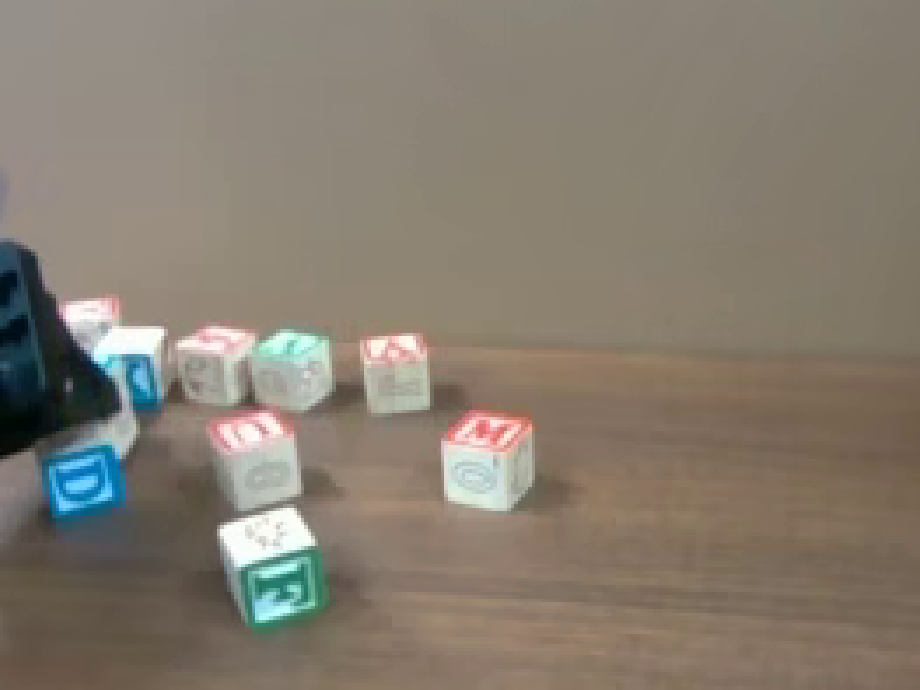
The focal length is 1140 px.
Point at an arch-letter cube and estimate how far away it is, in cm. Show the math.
Position in the image: (494, 439)
Opposite edges: (487, 411), (487, 509)
Size in pixels = 509 - 411 = 98 px
Actual size ~ 4.2 cm
Depth = focal length * actual size / size in pixels = 1140 * 4.2 / 98 = 48.9 cm
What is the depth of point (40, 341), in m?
0.408
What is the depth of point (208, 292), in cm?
64.8
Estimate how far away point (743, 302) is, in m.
0.623
